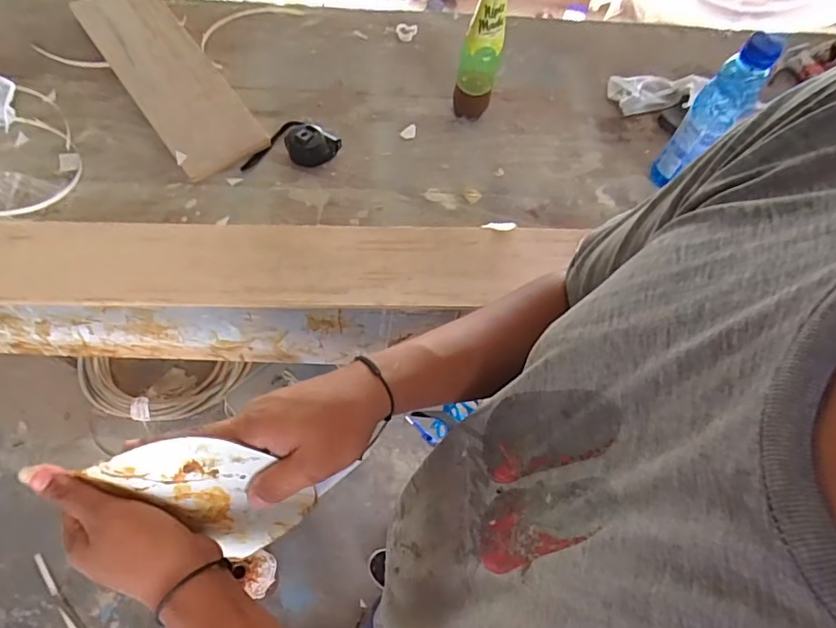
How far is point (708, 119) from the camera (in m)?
0.686
